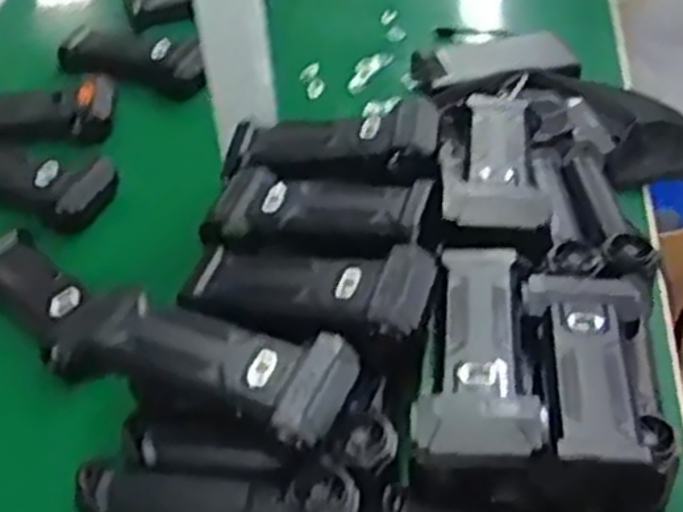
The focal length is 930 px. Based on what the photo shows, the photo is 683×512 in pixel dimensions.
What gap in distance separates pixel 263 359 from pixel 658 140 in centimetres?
43.8

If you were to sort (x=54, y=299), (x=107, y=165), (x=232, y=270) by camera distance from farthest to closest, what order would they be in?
(x=107, y=165) > (x=54, y=299) > (x=232, y=270)

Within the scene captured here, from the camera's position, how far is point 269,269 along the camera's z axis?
0.600 meters

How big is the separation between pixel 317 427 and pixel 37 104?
522mm

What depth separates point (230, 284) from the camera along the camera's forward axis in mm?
593

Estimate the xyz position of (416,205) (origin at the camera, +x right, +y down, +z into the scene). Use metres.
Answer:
(0.049, -0.033, 0.613)

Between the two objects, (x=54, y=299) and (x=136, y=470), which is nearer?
(x=136, y=470)

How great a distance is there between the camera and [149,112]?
91.9cm

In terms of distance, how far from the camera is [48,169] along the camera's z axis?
818 millimetres

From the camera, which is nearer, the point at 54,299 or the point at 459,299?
the point at 459,299

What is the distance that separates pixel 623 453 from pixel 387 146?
304 millimetres

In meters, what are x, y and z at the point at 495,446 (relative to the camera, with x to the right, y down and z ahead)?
(0.079, 0.098, 0.475)

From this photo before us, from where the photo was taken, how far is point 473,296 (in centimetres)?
55.9

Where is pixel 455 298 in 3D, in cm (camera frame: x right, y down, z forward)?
(6.9, 2.5, 55.7)

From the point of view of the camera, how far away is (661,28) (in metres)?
1.518

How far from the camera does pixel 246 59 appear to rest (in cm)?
71.7

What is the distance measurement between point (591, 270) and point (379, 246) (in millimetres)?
147

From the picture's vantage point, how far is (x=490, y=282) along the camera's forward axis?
572 millimetres

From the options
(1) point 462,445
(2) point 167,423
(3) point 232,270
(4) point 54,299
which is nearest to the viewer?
(1) point 462,445

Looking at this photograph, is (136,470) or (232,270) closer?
(136,470)

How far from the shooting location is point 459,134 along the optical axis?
0.718m

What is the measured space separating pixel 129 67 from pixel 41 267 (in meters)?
0.328

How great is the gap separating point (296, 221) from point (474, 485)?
219mm
